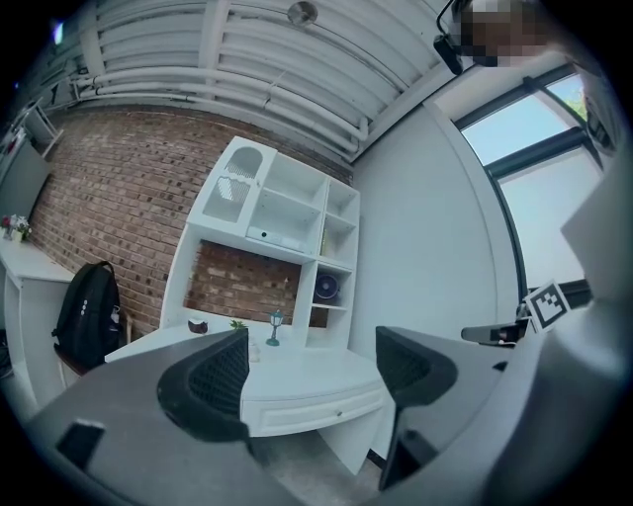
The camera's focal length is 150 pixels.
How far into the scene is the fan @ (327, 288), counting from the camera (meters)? 0.928 meters
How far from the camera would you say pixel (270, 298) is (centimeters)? 102.3 centimeters
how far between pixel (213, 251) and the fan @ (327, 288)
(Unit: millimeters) 808 millimeters
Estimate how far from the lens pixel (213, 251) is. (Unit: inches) 35.5 inches
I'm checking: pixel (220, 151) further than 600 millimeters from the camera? yes
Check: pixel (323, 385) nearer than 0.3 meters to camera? no
